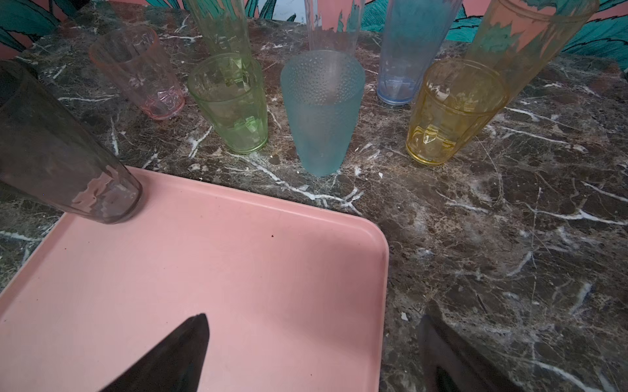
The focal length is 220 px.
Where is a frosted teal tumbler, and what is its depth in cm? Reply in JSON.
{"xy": [330, 113], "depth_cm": 19.8}
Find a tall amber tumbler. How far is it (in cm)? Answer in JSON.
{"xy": [522, 34], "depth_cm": 20.8}
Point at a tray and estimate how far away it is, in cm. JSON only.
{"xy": [280, 267], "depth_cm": 23.9}
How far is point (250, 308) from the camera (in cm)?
22.2
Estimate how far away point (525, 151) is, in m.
0.301
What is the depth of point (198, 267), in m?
0.242
